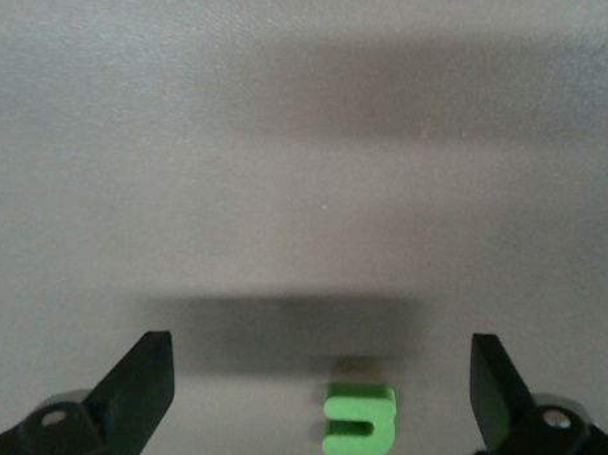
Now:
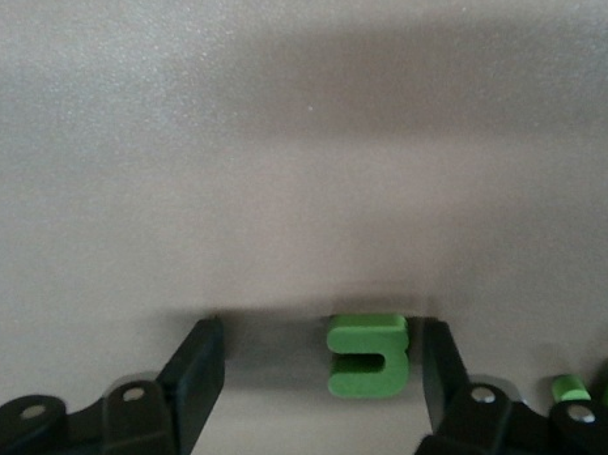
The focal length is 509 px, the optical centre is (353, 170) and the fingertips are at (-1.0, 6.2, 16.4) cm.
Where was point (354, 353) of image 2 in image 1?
[346, 420]
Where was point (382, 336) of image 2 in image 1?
[372, 406]
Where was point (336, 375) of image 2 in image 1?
[329, 437]
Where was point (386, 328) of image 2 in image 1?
[376, 400]
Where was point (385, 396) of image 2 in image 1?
out of view
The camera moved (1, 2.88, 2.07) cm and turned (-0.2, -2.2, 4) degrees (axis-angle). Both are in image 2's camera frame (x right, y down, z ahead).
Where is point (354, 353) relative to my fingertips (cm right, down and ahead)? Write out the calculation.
In image 1: (346, 420)
Lens distortion: small
Corrected for the turn = (346, 420) rotated by (0.2, 2.2, -4) degrees = (383, 417)
Disparity in y = 417 - 353 = 64 px
Pixels from centre = 417 - 170 = 247 px
Depth = (focal length × move down - pixels from centre × move ahead) / disparity = (509 × 2.88 - 247 × 2.07) / 64 = (1465.92 - 511.29) / 64 = 954.63 / 64 = 14.9 cm
Right of the camera = (x - centre x) × depth / focal length = (354 - 353) × 14.9 / 509 = 0.0 cm
Down from the camera = (y - centre y) × depth / focal length = (353 - 170) × 14.9 / 509 = 5.4 cm
Offset = (right, down, depth) - fingertips = (0.0, 5.4, 14.9) - (-1.0, 6.2, 16.4) = (1.0, -0.8, -1.5) cm
Would closing now pinch that exact spot? yes
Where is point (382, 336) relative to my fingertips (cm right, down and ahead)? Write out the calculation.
In image 1: (372, 406)
Lens distortion: small
Corrected for the turn = (372, 406) rotated by (0.2, 2.2, -4) degrees = (408, 402)
Disparity in y = 402 - 336 = 66 px
Pixels from centre = 402 - 170 = 232 px
Depth = (focal length × move down - pixels from centre × move ahead) / disparity = (509 × 2.88 - 232 × 2.07) / 66 = (1465.92 - 480.24) / 66 = 985.68 / 66 = 14.9 cm
Right of the camera = (x - centre x) × depth / focal length = (382 - 353) × 14.9 / 509 = 0.8 cm
Down from the camera = (y - centre y) × depth / focal length = (336 - 170) × 14.9 / 509 = 4.9 cm
Offset = (right, down, depth) - fingertips = (0.8, 4.9, 14.9) - (-1.0, 6.2, 16.4) = (1.8, -1.3, -1.5) cm
Would closing now pinch that exact spot? maybe
